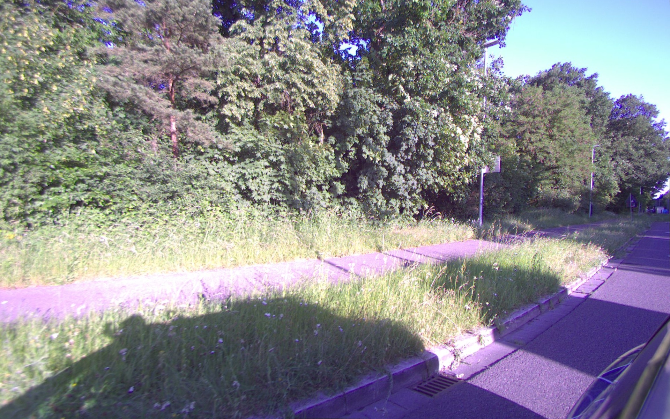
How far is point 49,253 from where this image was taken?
19.4 ft

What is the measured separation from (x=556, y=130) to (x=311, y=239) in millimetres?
40227

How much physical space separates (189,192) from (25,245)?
3.86 metres

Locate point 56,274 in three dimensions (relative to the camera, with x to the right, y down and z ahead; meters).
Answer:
(-4.33, 1.05, 5.46)

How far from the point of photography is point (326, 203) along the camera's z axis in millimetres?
11582

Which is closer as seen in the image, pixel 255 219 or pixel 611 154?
pixel 255 219

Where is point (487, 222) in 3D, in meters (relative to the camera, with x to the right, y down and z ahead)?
(7.22, 0.73, 15.93)

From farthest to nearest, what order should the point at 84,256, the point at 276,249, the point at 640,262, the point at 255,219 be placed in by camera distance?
the point at 640,262 → the point at 255,219 → the point at 276,249 → the point at 84,256

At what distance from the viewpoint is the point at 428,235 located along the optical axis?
39.4 ft

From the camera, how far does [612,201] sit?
160ft

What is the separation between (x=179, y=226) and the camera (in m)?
7.82

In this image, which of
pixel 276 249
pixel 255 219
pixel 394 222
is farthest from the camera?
pixel 394 222

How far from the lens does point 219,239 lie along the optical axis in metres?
7.79

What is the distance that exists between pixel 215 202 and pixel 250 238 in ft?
6.48

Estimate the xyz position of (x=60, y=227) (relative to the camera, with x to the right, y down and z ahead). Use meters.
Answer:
(-5.80, 0.44, 7.43)

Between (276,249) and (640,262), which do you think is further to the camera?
(640,262)

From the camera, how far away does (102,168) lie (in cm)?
847

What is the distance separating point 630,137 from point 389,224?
197ft

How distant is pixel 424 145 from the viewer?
1277 cm

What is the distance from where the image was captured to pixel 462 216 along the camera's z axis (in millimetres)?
18367

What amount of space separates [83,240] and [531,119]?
1545 inches

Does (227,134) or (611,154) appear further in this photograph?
(611,154)

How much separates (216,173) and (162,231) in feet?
12.4
